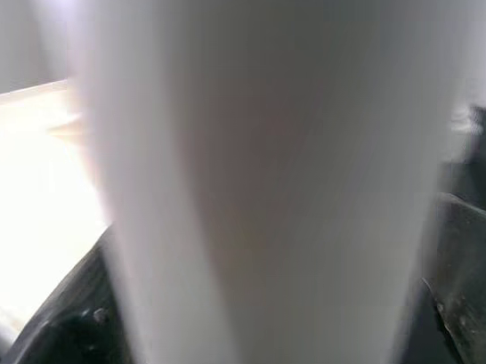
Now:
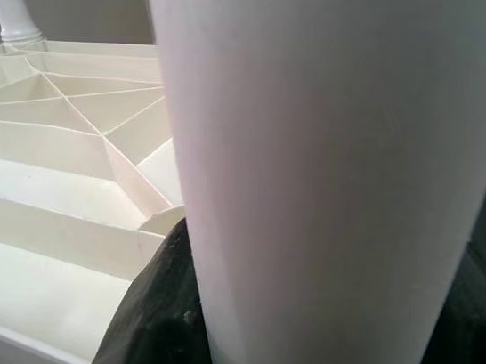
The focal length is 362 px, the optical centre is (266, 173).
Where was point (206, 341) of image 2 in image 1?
on the gripper
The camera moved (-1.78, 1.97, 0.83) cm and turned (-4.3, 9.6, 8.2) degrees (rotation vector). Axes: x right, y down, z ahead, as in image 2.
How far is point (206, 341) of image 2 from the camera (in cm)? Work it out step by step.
Same point in image 1: it moves with the camera, so can't triangulate
Depth ≈ 6.0 cm
